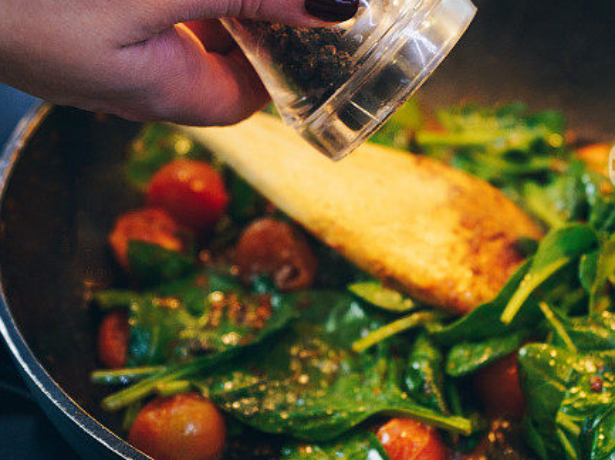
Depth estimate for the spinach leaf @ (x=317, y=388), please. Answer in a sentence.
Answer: From where the picture was taken, the spinach leaf @ (x=317, y=388) is about 38.8 centimetres away.
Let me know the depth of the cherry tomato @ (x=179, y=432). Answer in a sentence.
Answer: Seen from the camera, the cherry tomato @ (x=179, y=432) lies at a depth of 36.9 centimetres.
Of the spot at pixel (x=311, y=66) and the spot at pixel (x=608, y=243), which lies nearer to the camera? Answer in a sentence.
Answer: Comparing the spot at pixel (x=311, y=66) and the spot at pixel (x=608, y=243), the smaller distance from the camera belongs to the spot at pixel (x=311, y=66).
